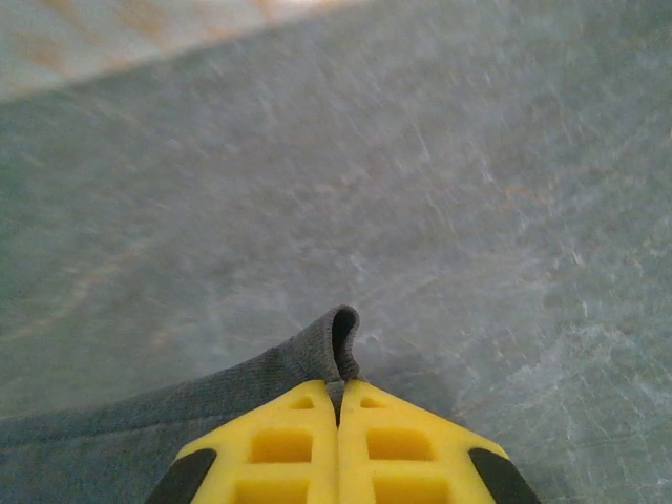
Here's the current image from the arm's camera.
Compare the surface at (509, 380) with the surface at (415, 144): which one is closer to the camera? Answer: surface at (509, 380)
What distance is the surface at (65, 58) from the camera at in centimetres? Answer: 50.9
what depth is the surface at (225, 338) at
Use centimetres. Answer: 38.5
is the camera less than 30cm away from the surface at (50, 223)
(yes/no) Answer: No
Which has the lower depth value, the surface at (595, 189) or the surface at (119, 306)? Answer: surface at (595, 189)
